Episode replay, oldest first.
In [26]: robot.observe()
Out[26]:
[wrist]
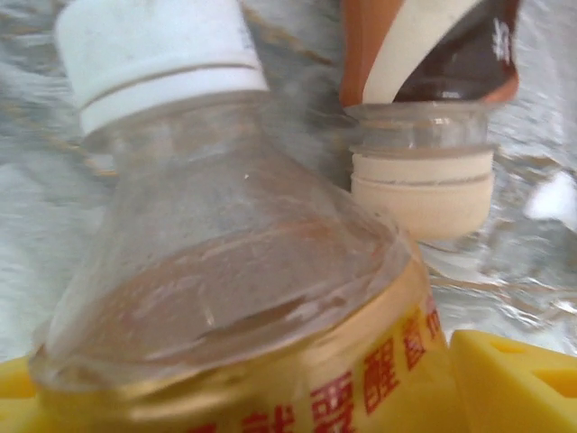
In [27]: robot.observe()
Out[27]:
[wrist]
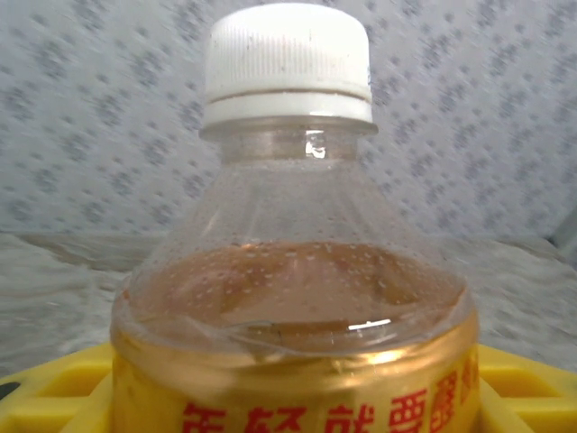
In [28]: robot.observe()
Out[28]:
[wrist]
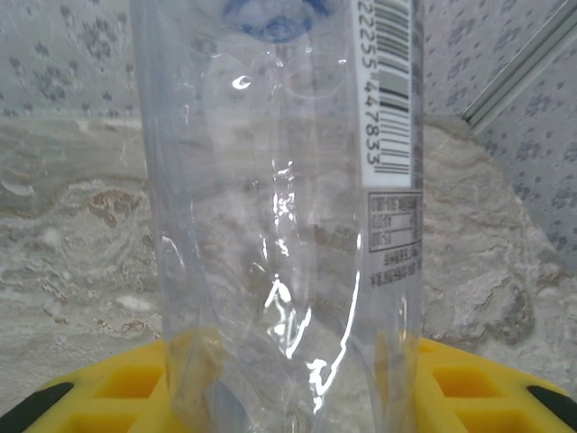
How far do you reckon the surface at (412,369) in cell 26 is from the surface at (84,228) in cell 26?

3 in.

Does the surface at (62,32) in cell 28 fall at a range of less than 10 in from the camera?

No.

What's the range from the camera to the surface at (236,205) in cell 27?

3 in.

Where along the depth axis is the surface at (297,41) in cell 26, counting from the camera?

4 in.

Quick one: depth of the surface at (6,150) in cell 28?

16 in.

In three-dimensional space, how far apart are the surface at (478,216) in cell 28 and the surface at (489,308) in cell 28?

7 in.

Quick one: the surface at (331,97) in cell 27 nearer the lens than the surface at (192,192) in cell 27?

Yes.

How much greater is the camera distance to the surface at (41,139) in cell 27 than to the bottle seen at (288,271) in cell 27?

18 in.

